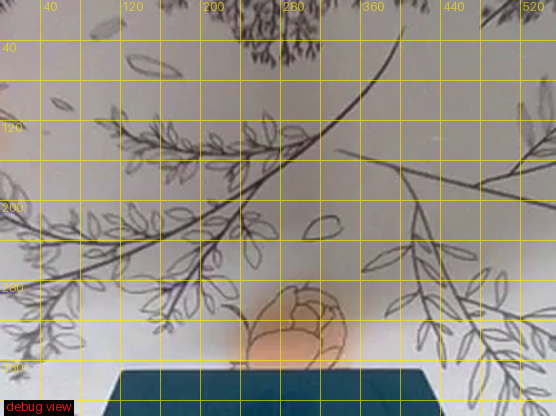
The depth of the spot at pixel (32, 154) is 13 centimeters.
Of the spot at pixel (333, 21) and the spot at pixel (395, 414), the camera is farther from the spot at pixel (333, 21).
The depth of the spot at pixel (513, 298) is 14 centimeters.
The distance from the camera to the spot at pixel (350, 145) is 14 centimeters.
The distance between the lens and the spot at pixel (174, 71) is 13 centimeters.
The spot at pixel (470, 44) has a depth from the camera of 14 centimeters.
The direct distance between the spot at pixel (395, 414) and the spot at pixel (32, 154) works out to 9 centimeters.
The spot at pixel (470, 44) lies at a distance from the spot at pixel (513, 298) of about 4 centimeters.
